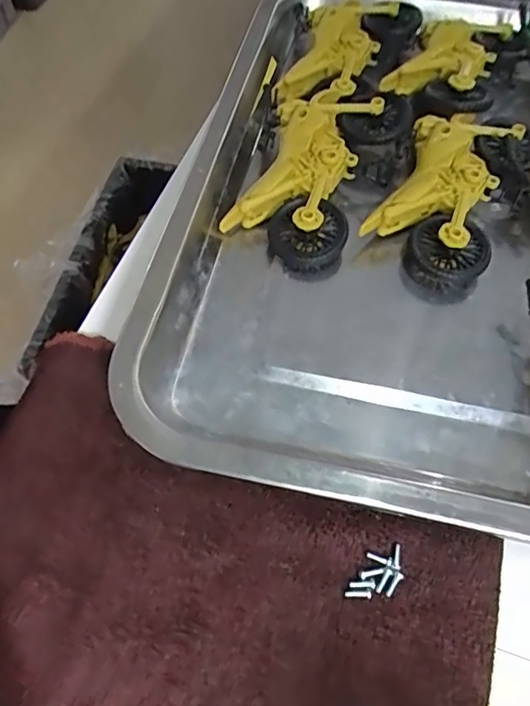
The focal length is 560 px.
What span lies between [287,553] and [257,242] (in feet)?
0.502

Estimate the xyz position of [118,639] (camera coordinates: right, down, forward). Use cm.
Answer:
(-5.2, 10.1, 19.7)

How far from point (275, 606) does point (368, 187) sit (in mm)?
209

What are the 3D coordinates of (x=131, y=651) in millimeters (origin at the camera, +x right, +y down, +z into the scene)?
(-47, 105, 195)

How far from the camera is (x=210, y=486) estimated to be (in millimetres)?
222

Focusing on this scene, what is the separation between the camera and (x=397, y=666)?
19.1 centimetres

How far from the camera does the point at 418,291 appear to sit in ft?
0.895

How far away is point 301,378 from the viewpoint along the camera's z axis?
24.1 centimetres

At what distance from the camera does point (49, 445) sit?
23.5 centimetres

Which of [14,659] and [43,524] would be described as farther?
[43,524]

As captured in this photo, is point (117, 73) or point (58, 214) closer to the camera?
point (117, 73)

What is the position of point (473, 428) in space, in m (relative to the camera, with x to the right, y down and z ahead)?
(0.086, 0.031, 0.231)

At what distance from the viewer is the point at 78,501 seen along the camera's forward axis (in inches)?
8.73

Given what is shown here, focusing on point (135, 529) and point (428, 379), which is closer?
point (135, 529)

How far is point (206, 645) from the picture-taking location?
0.196 metres

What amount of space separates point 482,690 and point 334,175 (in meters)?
0.223

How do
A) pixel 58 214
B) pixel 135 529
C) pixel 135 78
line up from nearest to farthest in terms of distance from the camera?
pixel 135 529 < pixel 135 78 < pixel 58 214

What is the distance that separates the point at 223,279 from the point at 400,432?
0.358 ft

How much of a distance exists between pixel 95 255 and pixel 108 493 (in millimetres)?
683

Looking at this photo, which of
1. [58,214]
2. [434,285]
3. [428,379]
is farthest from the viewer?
[58,214]

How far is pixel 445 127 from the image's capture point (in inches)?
11.26

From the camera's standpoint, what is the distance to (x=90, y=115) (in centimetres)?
170.5

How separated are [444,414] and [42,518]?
168 mm
